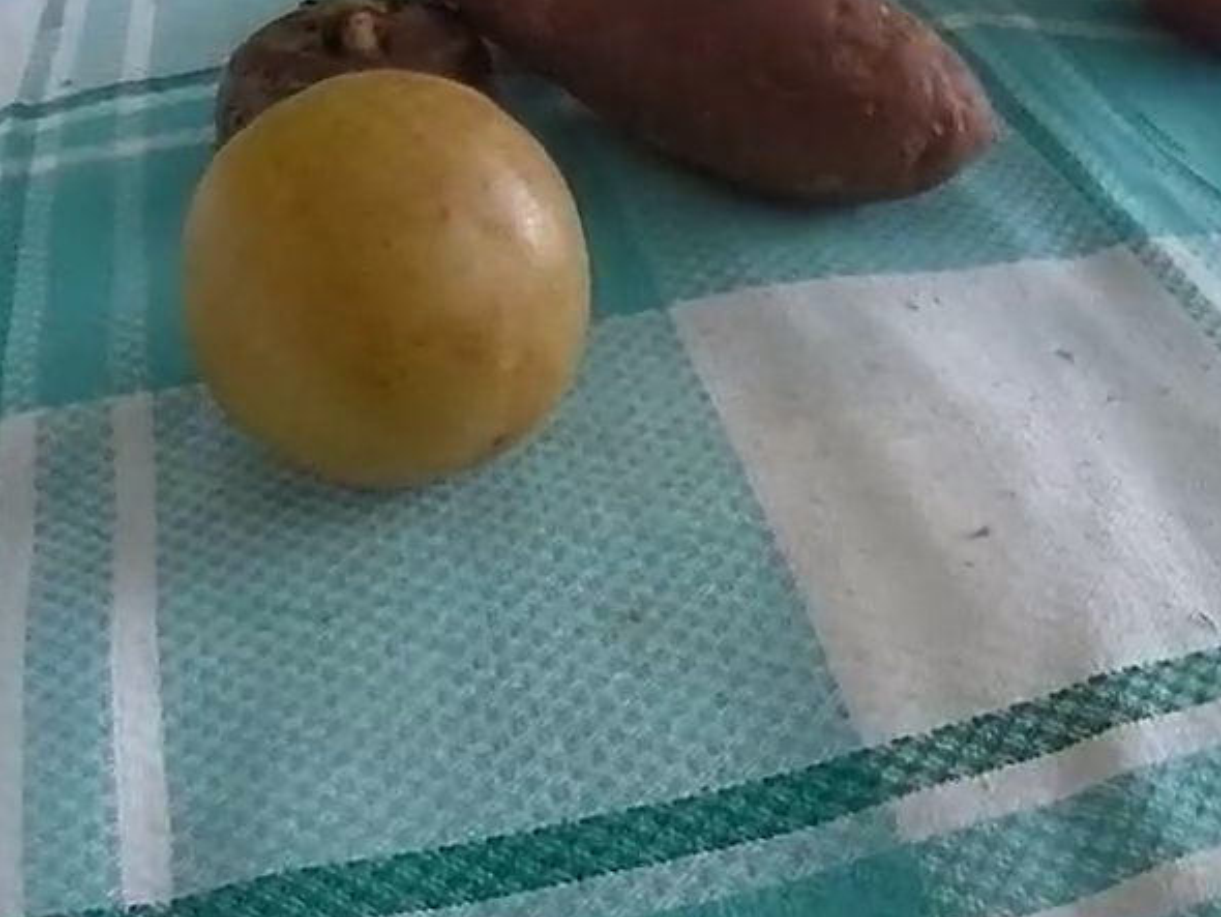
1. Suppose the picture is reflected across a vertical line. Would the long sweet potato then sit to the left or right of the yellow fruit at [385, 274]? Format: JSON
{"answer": "left"}
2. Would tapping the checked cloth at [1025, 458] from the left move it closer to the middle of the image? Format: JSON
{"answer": "no"}
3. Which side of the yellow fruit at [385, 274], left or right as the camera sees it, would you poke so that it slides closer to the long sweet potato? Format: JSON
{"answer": "left"}
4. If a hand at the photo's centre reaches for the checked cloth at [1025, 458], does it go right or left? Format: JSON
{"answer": "right"}
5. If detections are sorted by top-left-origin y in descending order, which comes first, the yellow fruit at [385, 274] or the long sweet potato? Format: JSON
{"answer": "the yellow fruit"}
